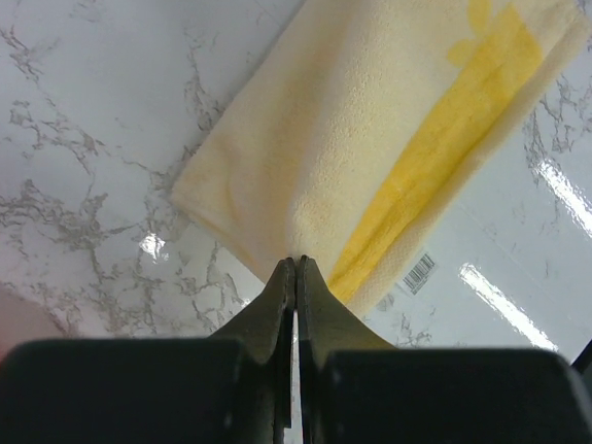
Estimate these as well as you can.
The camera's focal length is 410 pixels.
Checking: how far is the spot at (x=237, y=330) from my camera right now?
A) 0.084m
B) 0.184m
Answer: A) 0.084m
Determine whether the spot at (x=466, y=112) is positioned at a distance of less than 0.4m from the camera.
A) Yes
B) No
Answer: A) Yes
